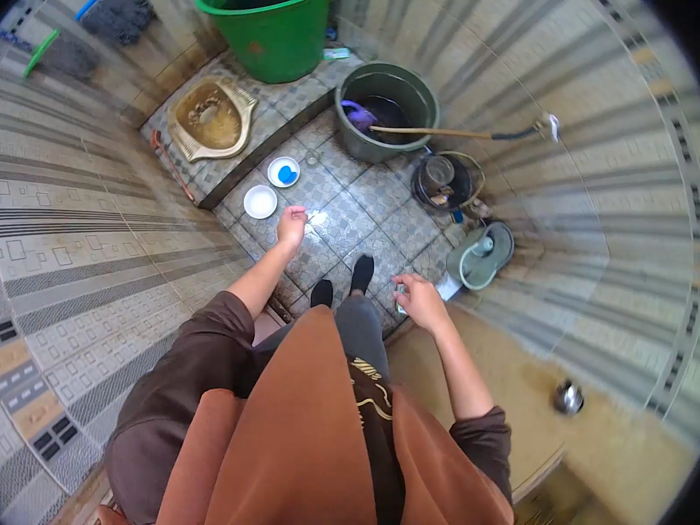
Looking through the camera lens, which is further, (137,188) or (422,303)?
(137,188)

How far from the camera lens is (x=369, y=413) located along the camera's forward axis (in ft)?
0.920

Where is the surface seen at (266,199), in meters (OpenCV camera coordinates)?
(-0.401, -0.309, 1.238)

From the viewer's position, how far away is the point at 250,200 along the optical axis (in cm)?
121.2

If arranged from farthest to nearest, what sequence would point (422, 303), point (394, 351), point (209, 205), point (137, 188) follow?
point (394, 351) → point (209, 205) → point (137, 188) → point (422, 303)

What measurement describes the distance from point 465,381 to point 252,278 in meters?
0.392

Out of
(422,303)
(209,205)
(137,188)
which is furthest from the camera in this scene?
(209,205)

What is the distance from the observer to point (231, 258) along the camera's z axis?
103.3cm

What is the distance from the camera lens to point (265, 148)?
123.7 cm

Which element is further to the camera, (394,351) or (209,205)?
(394,351)

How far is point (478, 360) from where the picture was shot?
75.7cm

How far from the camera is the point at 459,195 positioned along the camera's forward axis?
1.290 meters

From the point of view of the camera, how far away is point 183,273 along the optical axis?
60.8 centimetres

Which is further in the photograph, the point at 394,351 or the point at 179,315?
the point at 394,351

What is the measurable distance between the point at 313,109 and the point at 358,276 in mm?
888

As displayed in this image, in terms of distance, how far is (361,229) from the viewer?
1.350m

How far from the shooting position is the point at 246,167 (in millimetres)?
1242

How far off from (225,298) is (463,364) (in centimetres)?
38.5

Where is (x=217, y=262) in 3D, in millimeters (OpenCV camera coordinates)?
(-473, -4, 883)

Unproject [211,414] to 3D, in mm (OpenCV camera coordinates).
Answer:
(-97, 109, 151)

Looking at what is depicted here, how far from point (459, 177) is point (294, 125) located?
0.870 metres

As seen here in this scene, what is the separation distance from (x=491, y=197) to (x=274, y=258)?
1127mm

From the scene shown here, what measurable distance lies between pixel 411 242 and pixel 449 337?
1.027 meters
